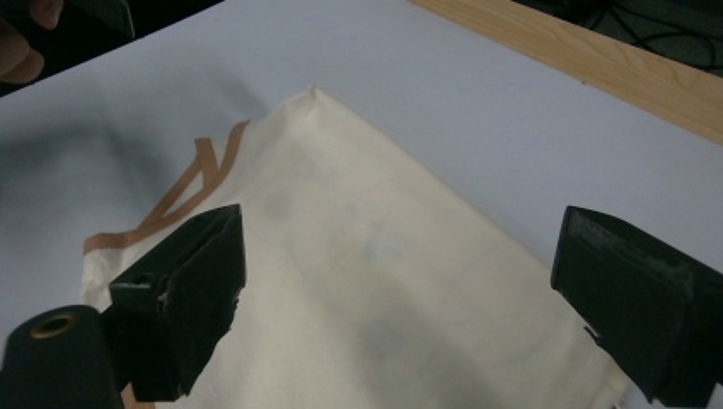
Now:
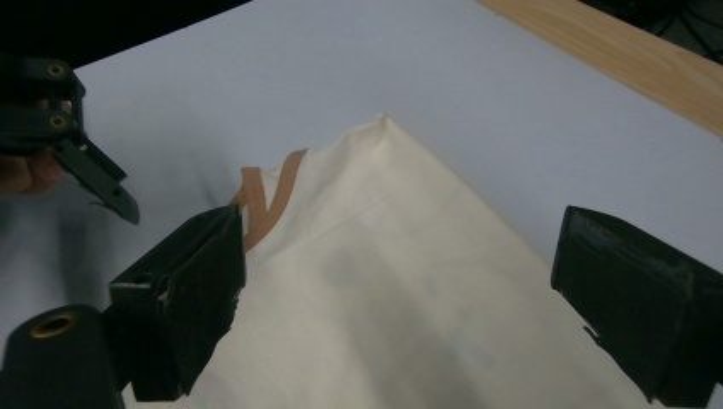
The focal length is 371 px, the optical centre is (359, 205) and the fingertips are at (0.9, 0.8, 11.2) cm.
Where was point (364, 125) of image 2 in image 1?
[296, 95]
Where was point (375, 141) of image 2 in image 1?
[307, 108]
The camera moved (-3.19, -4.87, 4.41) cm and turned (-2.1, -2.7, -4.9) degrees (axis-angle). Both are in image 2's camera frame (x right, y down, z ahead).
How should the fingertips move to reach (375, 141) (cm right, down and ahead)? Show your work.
In image 1: (307, 108)
Lens distortion: small
With the camera's turn undone = (307, 108) rotated by (2.1, 2.7, 4.9) degrees = (333, 90)
Shift in y = 90 - 141 = -51 px
Pixels from centre = 90 - 205 = -115 px
Depth = (focal length × move down - pixels from centre × move ahead) / shift = (371 × (-4.87) - (-115) × 4.41) / (-51) = (-1806.77 - (-507.15)) / (-51) = -1299.62 / (-51) = 25.5 cm
Right of the camera = (x - centre x) × depth / focal length = (375 - 359) × 25.5 / 371 = 1.1 cm
Down from the camera = (y - centre y) × depth / focal length = (141 - 205) × 25.5 / 371 = -4.4 cm
Offset = (right, down, depth) - fingertips = (1.1, -4.4, 25.5) - (0.9, 0.8, 11.2) = (0.2, -5.2, 14.3) cm
Between the fingers? no
